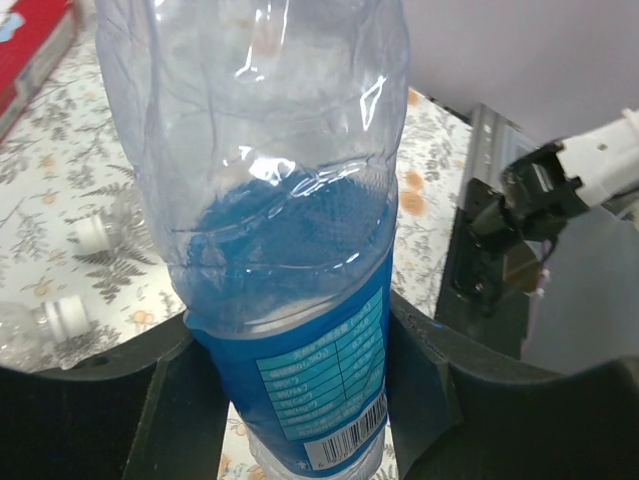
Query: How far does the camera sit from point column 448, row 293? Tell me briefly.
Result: About 47.0 cm.
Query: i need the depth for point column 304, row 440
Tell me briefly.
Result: Close to 10.0 cm.
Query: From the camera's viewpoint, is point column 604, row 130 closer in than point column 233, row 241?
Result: Nope
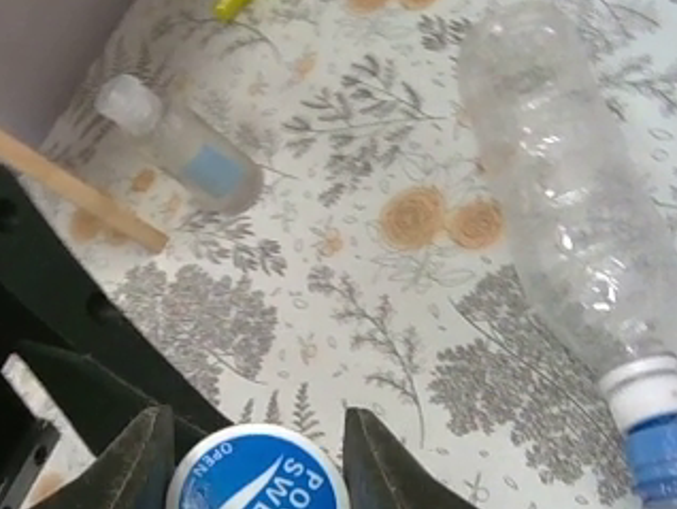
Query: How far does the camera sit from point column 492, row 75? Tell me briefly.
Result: About 41.4 cm.
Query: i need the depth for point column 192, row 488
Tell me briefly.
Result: Close to 12.4 cm.
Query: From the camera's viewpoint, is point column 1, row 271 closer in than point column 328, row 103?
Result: Yep
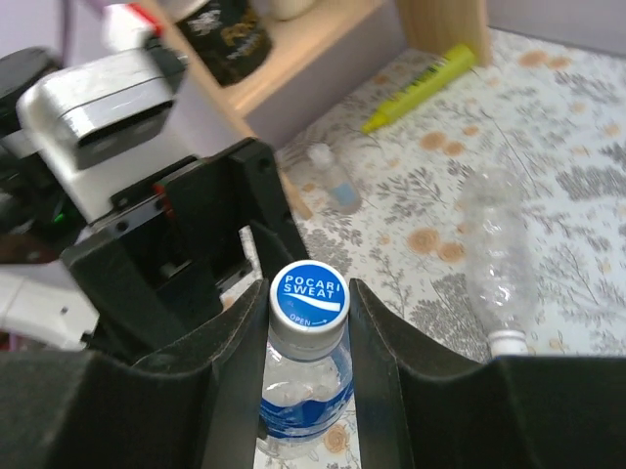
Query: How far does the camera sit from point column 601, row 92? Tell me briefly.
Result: About 49.8 cm.
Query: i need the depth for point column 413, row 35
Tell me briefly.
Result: Close to 71.6 cm.
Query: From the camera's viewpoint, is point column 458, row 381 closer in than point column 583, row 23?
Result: Yep
